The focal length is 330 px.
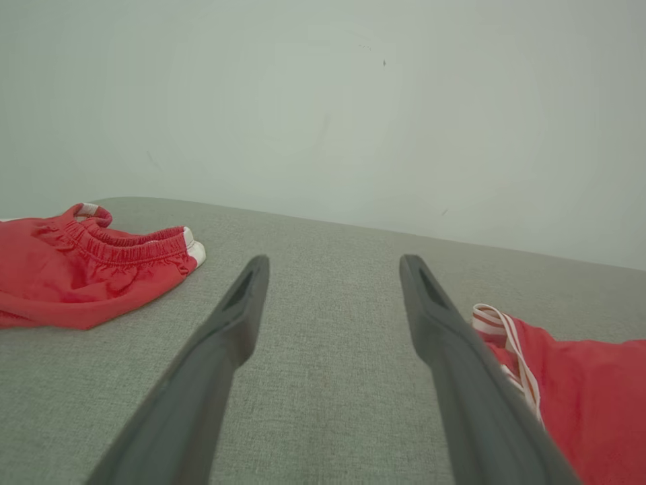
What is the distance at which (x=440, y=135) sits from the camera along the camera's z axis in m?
0.610

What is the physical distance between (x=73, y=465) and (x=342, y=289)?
23.6 centimetres

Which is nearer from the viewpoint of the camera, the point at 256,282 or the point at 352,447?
the point at 256,282

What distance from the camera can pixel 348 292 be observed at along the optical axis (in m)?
0.324

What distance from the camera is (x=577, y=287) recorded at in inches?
16.41

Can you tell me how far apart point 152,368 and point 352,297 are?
0.179 meters

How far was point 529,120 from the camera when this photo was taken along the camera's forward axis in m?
0.596

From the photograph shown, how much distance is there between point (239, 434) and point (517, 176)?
671mm

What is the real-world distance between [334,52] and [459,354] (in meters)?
0.604

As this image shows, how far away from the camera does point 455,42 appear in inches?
21.72

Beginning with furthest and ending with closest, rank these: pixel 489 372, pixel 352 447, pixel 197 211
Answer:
pixel 197 211, pixel 352 447, pixel 489 372

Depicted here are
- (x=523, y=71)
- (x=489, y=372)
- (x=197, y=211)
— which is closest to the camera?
(x=489, y=372)

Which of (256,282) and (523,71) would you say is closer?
(256,282)

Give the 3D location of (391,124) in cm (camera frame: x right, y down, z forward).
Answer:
(12.7, -21.8, 60.4)

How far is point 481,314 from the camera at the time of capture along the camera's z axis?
271 mm

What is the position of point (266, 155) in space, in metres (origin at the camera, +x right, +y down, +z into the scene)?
(-0.107, -0.167, 0.632)

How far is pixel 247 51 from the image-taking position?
565 millimetres

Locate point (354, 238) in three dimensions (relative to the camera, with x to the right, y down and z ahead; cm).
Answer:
(4.4, -0.6, 45.2)

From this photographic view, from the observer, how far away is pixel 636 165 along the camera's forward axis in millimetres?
622

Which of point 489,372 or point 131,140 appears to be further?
point 131,140

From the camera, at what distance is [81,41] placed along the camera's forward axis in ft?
1.849

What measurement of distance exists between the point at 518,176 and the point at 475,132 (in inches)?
5.18

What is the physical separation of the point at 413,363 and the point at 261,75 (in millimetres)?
538
